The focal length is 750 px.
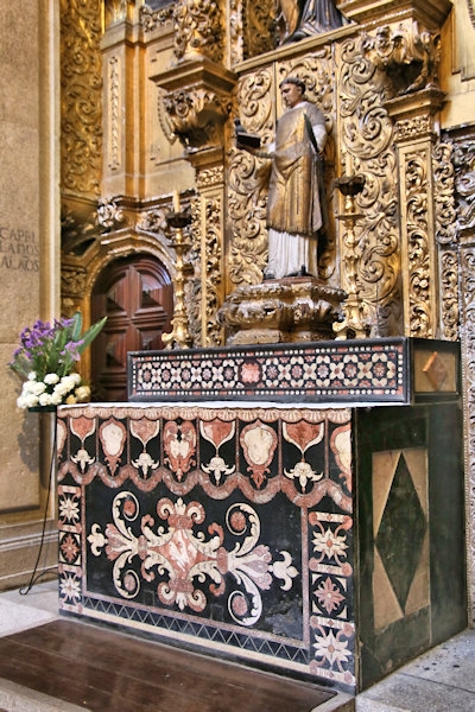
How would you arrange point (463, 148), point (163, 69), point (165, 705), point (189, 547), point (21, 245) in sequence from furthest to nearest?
point (163, 69)
point (21, 245)
point (463, 148)
point (189, 547)
point (165, 705)

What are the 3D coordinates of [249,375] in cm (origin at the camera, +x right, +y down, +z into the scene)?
(6, 9, 349)

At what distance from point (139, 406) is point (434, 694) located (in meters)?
1.72

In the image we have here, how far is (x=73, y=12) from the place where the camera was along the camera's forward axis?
5.91 metres

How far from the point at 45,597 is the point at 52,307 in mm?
1907

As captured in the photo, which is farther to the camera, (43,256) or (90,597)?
(43,256)

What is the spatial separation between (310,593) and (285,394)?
2.94 ft

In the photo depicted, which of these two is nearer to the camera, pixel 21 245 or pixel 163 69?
pixel 21 245

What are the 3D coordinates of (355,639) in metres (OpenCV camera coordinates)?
(0.42, 1.01, 2.68)

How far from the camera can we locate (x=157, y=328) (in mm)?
5734

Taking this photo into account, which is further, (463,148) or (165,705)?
(463,148)

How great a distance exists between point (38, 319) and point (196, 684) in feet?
9.17

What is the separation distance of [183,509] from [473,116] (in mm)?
2548

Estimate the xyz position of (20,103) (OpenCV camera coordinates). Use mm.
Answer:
(-1444, -1681, 5016)

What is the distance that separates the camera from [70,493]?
3.72m

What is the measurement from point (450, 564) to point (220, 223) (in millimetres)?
2746

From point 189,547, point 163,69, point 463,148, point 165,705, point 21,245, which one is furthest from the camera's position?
point 163,69

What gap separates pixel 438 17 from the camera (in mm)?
4117

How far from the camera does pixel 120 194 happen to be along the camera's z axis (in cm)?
580

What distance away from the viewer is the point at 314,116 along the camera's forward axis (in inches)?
180

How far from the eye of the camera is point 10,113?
4.93 m

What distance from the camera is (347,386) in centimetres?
316

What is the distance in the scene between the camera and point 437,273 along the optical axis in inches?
159
